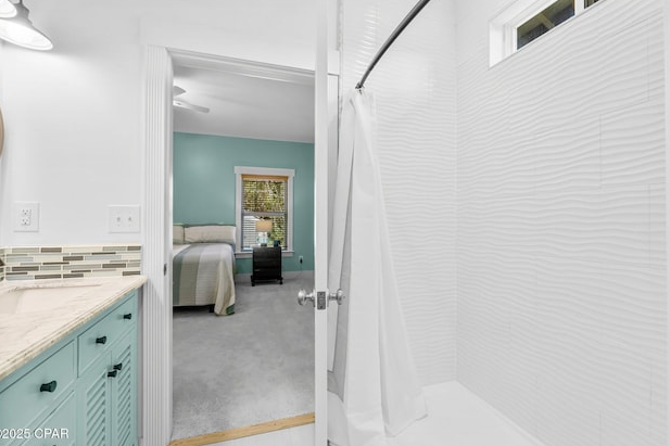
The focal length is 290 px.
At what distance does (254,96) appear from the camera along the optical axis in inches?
138

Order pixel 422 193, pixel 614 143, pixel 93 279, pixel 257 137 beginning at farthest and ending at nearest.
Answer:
pixel 257 137 → pixel 422 193 → pixel 93 279 → pixel 614 143

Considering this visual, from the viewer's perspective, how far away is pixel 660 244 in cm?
95

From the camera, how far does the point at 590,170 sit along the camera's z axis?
3.80ft

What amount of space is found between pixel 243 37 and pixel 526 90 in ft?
4.83

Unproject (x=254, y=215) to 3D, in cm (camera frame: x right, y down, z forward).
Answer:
(-156, -15, 561)

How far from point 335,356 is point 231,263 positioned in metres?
2.83

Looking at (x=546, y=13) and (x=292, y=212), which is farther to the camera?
(x=292, y=212)

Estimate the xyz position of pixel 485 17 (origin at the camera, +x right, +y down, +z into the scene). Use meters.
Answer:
(0.87, -1.18, 1.64)

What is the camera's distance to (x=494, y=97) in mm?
1595

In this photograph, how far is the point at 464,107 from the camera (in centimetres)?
183

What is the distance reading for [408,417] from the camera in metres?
1.52

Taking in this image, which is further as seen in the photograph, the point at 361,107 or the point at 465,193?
the point at 465,193

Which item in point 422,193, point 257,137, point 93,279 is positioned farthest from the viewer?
point 257,137

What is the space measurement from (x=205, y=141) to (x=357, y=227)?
4.77m

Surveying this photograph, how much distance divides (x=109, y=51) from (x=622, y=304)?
2.47 meters

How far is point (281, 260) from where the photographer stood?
5334 millimetres

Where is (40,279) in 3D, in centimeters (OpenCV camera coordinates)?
(-134, 26, 132)

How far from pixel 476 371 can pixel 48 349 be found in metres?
1.95

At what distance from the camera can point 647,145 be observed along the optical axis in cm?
99

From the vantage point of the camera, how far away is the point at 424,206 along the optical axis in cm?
181

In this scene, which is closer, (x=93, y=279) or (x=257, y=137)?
(x=93, y=279)

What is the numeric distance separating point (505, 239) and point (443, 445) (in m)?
1.07
